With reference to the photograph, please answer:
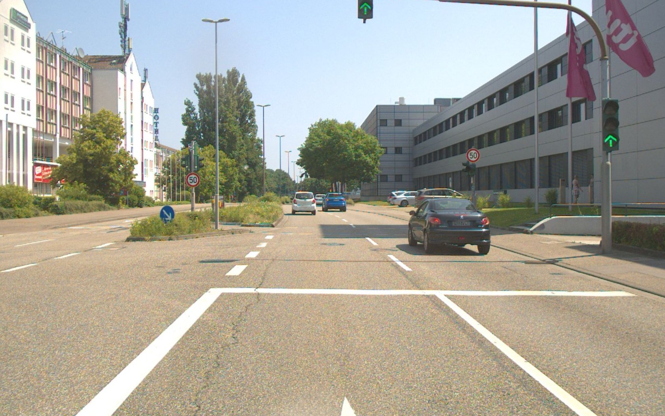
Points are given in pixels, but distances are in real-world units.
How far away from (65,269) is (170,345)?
7.92 m

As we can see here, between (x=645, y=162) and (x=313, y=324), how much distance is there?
83.8ft

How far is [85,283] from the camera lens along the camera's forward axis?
432 inches

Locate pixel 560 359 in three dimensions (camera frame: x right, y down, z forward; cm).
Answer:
(211, 134, 616)

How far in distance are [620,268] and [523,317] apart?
5.77 m

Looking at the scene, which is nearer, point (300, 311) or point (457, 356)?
point (457, 356)

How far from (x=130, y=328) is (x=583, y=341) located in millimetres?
4916

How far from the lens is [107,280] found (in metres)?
11.5

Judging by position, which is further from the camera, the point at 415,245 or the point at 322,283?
the point at 415,245

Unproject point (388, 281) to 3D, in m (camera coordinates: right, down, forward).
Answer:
(0.97, 1.21, 11.47)

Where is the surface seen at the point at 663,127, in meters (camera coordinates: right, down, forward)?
(13.73, -3.18, 27.37)

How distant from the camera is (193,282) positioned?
36.8 feet

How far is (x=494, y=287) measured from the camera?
10825 millimetres

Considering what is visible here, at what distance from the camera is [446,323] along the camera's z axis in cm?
787

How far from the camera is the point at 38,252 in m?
19.0

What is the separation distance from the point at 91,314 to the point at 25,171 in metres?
60.7

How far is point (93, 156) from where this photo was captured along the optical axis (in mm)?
59432

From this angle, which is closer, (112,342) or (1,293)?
(112,342)

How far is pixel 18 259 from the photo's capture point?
16.8m

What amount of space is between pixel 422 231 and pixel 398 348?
11.3 meters

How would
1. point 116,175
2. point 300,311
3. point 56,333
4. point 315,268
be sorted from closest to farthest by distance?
point 56,333
point 300,311
point 315,268
point 116,175

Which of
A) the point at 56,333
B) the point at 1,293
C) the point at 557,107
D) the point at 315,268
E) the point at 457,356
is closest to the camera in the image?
the point at 457,356

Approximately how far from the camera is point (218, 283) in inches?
439
